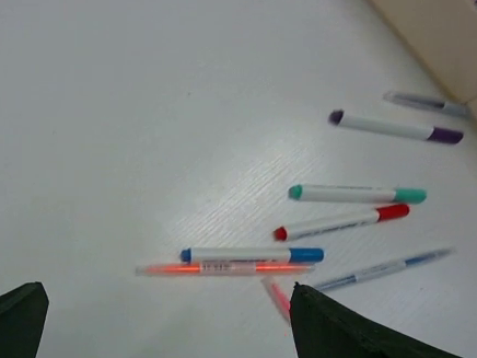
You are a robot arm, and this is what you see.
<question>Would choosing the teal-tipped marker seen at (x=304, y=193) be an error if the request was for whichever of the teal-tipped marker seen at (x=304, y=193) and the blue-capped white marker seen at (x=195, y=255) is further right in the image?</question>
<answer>no</answer>
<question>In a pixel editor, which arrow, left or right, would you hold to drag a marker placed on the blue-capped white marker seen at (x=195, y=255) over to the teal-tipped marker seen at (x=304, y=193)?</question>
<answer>right</answer>
